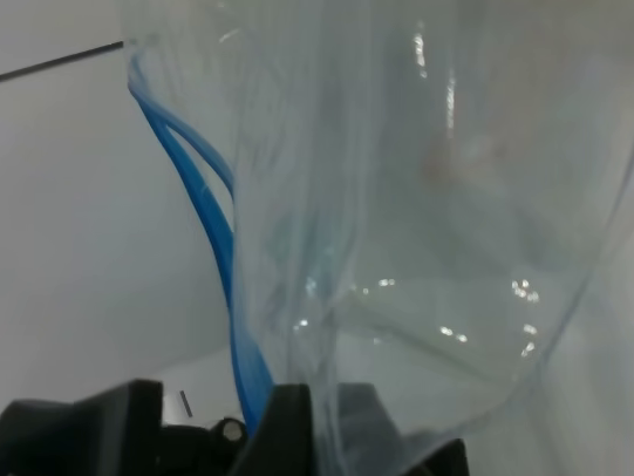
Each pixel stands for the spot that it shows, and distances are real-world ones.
| the point at (360, 414) distance from the point at (568, 453) | 263 millimetres. |
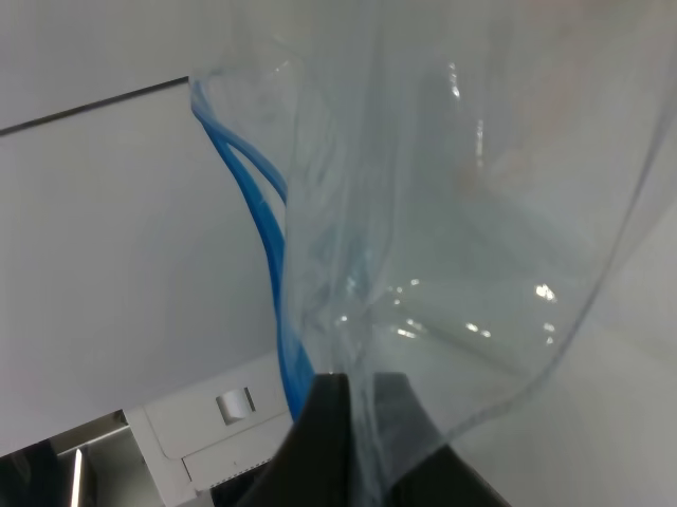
| the point at (596, 439) distance from the point at (331, 437) | 273 millimetres. |
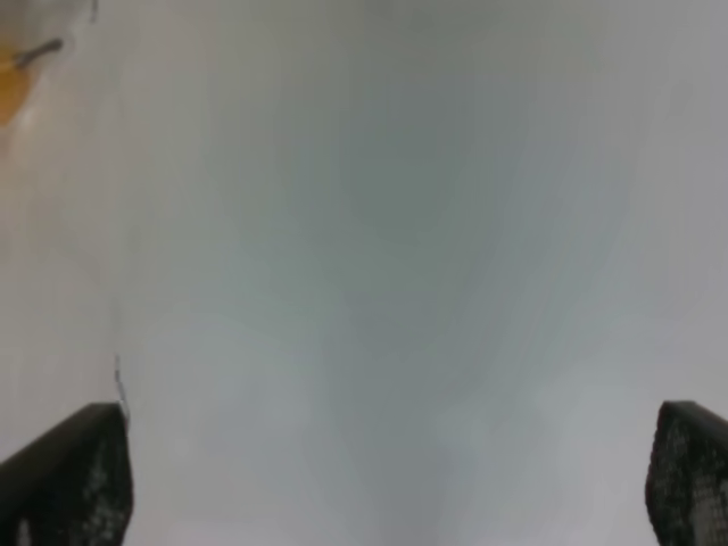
| the point at (196, 286) distance from the point at (424, 197) | 107 millimetres. |
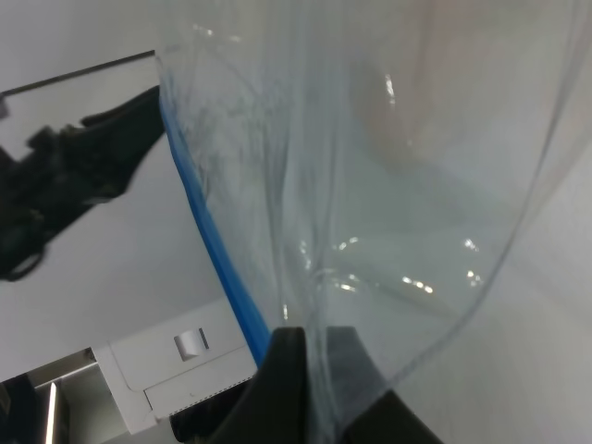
| the point at (579, 288) distance from the point at (589, 407) | 64 millimetres. |
